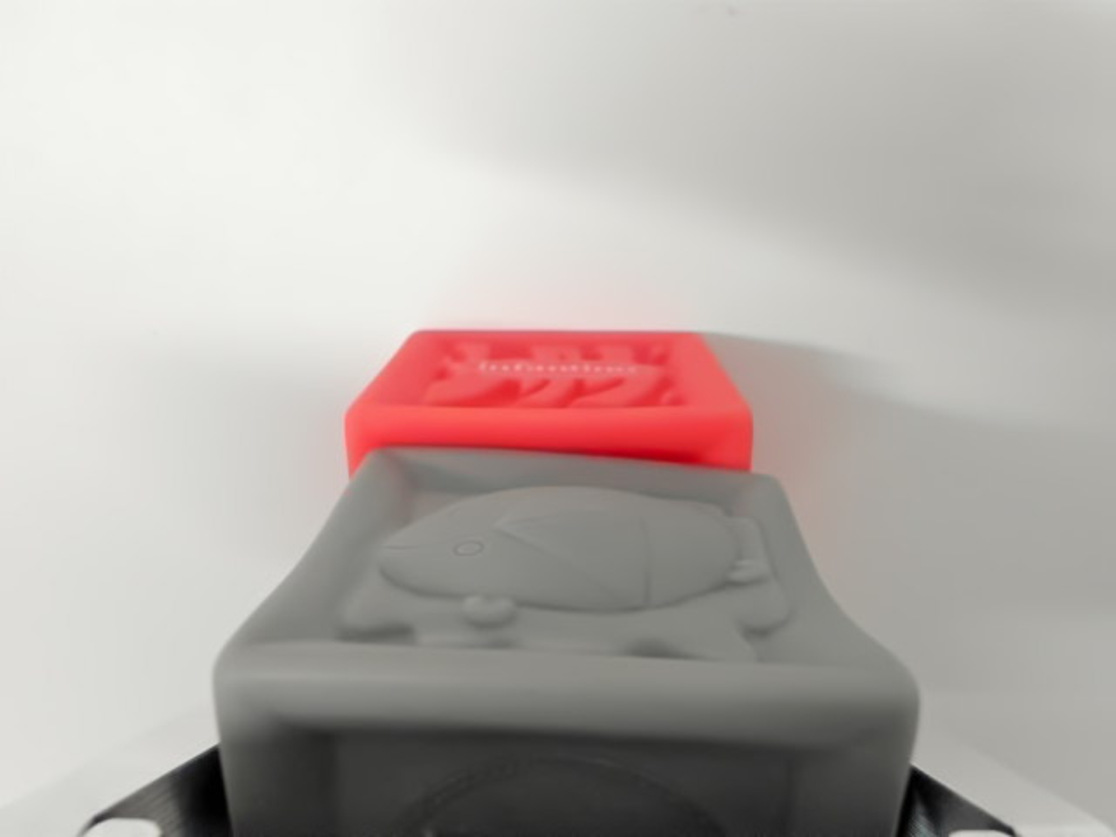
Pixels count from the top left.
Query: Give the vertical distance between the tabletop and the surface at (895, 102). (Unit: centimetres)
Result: 0.0 centimeters
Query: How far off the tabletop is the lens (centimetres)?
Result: 16.1 centimeters
